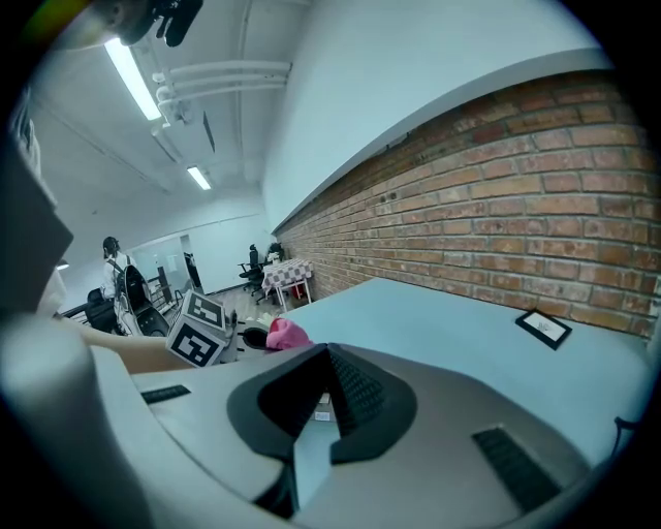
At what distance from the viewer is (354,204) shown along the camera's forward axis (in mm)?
970

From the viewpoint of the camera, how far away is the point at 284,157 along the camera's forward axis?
1590 mm

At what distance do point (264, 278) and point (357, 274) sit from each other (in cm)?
118.0

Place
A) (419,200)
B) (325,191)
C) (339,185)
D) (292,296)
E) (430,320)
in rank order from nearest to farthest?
(430,320) → (419,200) → (339,185) → (325,191) → (292,296)

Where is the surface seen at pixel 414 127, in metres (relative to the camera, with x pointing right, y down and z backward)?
(0.319, -0.511, -0.434)

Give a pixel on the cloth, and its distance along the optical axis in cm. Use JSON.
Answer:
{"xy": [287, 334], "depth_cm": 21.9}

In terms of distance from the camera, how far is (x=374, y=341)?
1.385 feet

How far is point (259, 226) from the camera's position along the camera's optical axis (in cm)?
439.1

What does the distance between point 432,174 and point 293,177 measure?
4.446 feet

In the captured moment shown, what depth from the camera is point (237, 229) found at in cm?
412.6

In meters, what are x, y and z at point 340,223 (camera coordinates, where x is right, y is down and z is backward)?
(0.076, -0.302, -1.195)

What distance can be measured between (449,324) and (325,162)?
103.4 centimetres

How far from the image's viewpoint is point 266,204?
3676 mm

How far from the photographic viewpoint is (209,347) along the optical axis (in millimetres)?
148

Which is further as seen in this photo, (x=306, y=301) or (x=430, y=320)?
(x=306, y=301)

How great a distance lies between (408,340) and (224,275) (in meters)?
5.018

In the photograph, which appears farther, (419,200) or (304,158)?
(304,158)

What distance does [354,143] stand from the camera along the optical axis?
2.023ft
